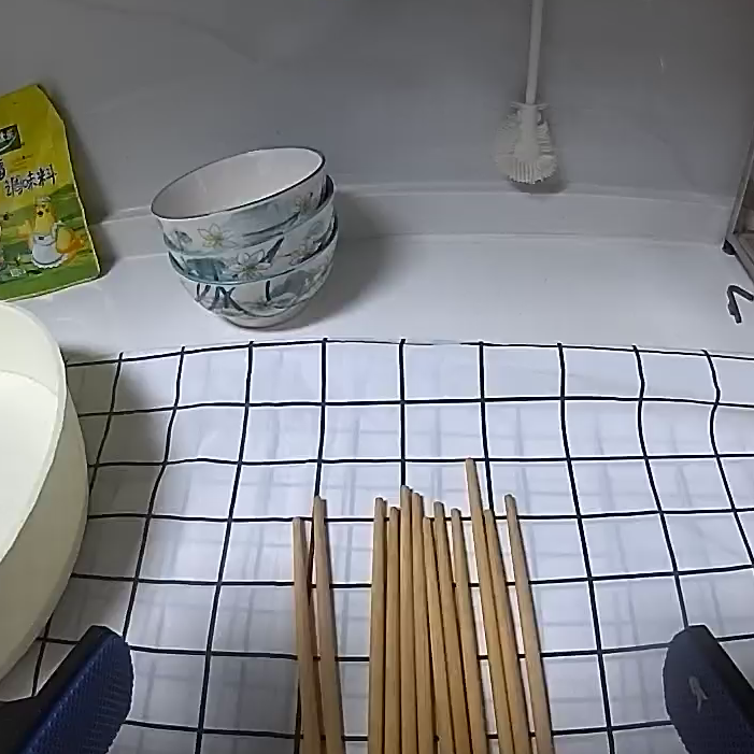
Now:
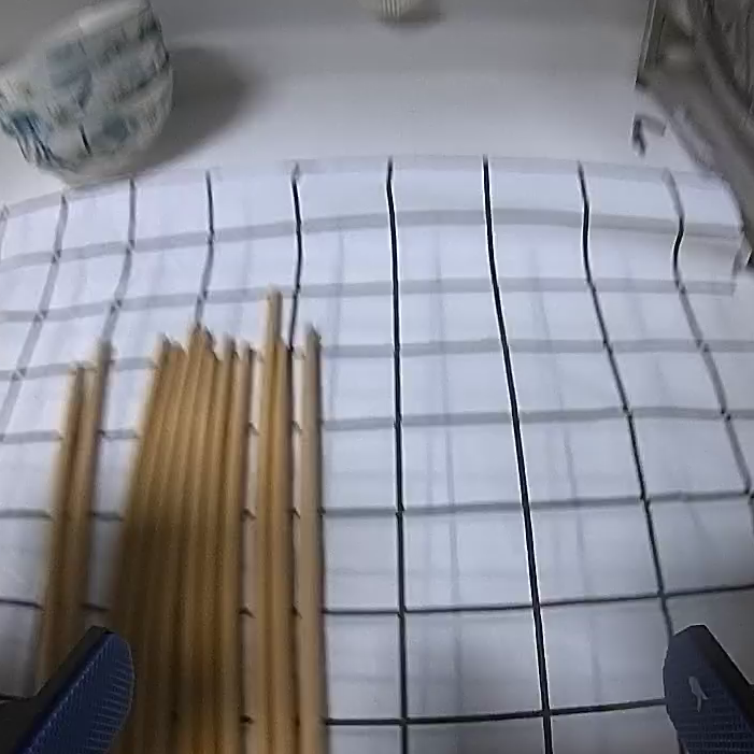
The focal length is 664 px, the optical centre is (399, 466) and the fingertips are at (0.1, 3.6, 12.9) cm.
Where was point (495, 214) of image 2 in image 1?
[646, 399]
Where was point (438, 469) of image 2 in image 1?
[624, 617]
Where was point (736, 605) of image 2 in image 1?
out of view
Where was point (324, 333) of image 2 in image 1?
[518, 500]
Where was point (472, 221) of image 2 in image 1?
[625, 402]
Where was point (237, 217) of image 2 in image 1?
[427, 387]
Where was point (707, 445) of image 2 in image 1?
out of view
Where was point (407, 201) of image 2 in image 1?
[576, 384]
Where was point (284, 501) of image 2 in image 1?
[512, 646]
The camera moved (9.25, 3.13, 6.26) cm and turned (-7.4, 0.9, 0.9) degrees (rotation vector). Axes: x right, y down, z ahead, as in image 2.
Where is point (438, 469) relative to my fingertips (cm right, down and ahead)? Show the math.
Same point in image 1: (624, 617)
Lens distortion: too large to triangulate
Estimated depth ≈ 25.5 cm
Right of the camera = (x - centre x) * depth / focal length = (438 - 399) * 25.5 / 664 = 1.5 cm
Down from the camera = (y - centre y) * depth / focal length = (469 - 466) * 25.5 / 664 = 0.1 cm
Offset = (right, down, depth) - fingertips = (1.5, 0.1, 25.5) - (0.1, 3.6, 12.9) = (1.4, -3.5, 12.6) cm
Between the fingers? no
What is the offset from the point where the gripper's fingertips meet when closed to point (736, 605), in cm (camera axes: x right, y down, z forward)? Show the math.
Same point in image 1: out of view, so can't triangulate
Estimated depth ≈ 21.9 cm
Right of the camera ≈ 12.5 cm
Down from the camera ≈ 5.1 cm
Offset = (right, down, depth) - fingertips = (12.5, 5.1, 21.9) - (0.1, 3.6, 12.9) = (12.4, 1.5, 9.0) cm
Between the fingers? no
